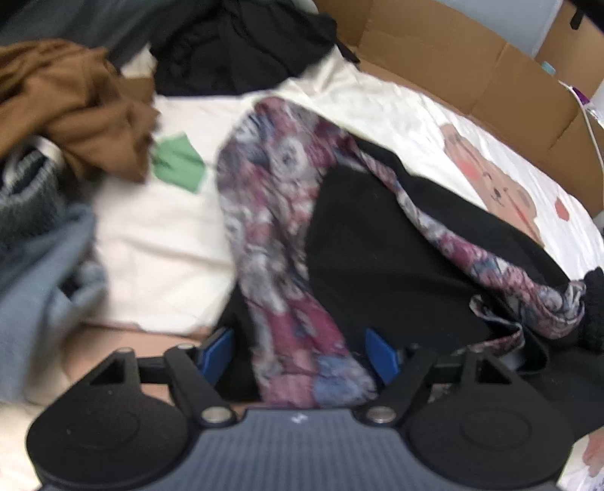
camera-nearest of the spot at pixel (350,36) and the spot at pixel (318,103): the spot at pixel (318,103)
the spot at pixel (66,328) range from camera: 0.132 m
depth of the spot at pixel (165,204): 0.200 m
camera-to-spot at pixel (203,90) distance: 0.264 m
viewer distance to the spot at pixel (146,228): 0.191 m
